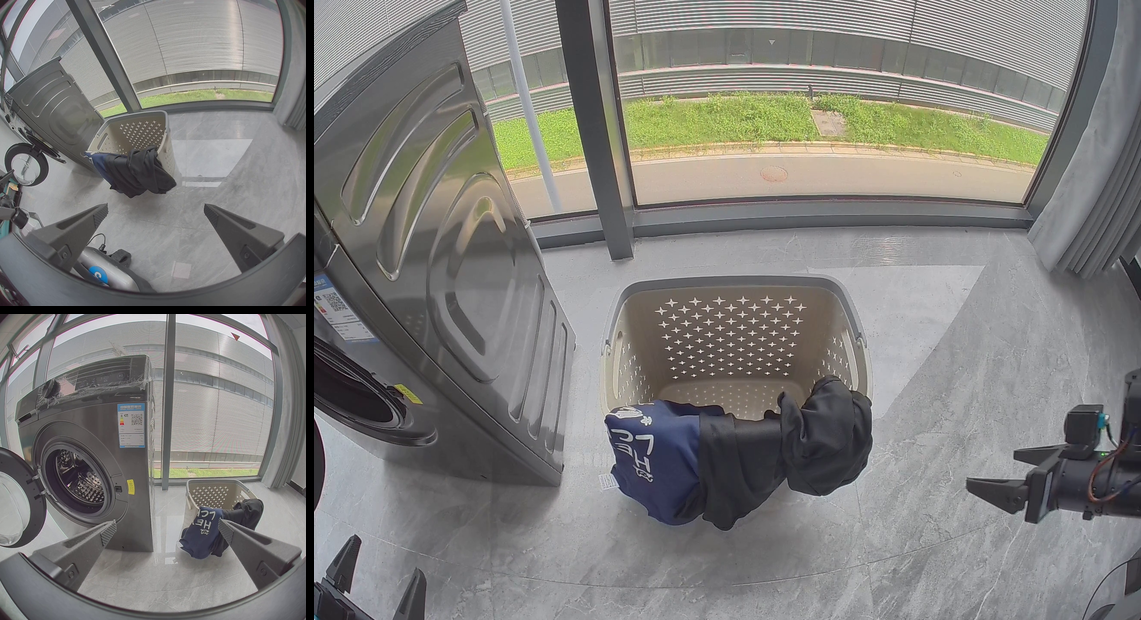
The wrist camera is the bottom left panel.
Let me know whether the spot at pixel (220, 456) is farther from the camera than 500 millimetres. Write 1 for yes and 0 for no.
1

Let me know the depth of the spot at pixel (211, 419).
95.2 centimetres

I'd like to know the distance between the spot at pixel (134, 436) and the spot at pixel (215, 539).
53.3 centimetres

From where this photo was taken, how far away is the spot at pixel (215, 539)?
37.9 centimetres

